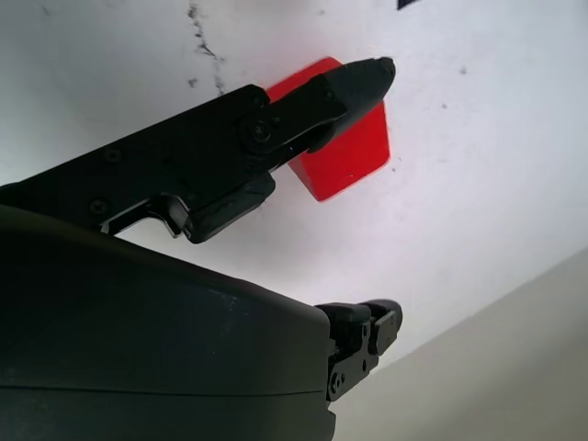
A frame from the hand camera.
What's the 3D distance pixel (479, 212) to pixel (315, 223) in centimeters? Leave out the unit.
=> 22.2
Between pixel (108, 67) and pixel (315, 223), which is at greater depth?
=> pixel (315, 223)
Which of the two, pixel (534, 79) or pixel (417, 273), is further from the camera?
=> pixel (417, 273)
